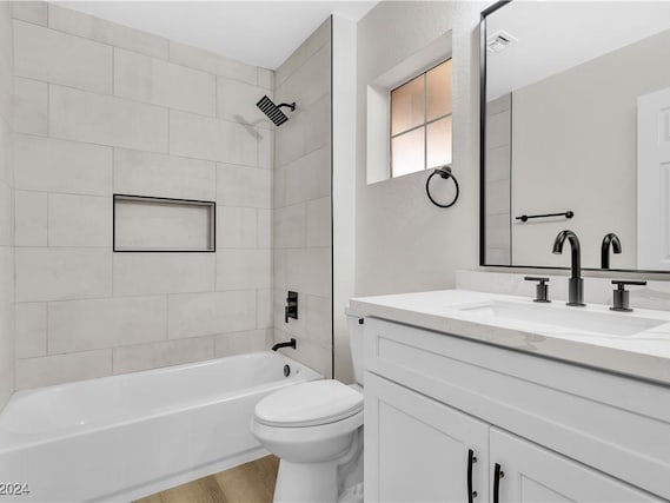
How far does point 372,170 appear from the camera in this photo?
2.18 metres

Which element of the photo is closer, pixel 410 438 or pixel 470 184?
pixel 410 438

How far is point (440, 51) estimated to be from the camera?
5.92 feet

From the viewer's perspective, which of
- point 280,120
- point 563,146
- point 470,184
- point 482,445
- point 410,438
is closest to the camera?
point 482,445

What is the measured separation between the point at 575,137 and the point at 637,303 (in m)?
0.55

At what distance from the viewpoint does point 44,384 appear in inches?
83.2

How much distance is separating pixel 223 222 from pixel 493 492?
223 cm

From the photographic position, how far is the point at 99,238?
7.37 ft

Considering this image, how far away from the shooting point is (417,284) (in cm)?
184

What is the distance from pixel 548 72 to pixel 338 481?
6.00 feet

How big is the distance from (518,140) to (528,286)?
541mm

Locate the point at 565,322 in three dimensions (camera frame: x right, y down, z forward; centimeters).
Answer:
(67, 20, 110)

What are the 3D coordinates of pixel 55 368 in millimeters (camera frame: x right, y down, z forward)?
(-1546, 647, 2141)

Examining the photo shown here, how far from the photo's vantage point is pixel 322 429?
4.88ft

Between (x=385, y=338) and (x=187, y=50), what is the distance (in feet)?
7.78

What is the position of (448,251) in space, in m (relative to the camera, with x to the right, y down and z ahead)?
(0.50, 0.00, 1.68)

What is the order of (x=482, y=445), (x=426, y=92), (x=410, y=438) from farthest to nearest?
(x=426, y=92)
(x=410, y=438)
(x=482, y=445)

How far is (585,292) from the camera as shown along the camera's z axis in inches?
46.7

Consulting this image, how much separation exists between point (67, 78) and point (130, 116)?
13.6 inches

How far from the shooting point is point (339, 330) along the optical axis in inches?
87.8

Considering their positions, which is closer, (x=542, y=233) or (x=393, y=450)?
(x=393, y=450)

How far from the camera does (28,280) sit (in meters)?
2.07
